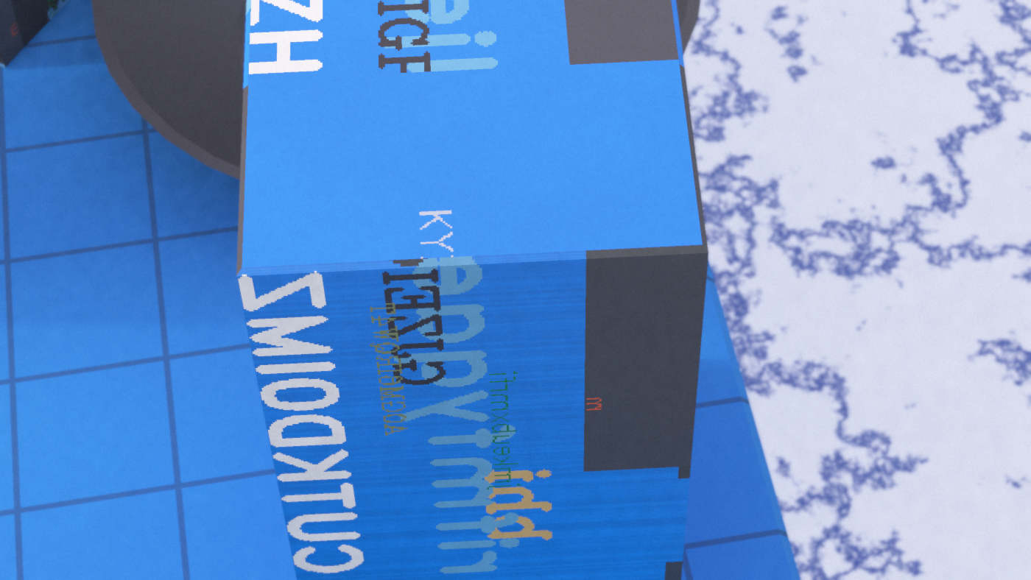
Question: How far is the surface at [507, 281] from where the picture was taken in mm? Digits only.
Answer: 289

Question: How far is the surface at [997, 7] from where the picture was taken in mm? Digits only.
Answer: 1574

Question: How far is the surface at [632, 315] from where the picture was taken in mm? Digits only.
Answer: 297

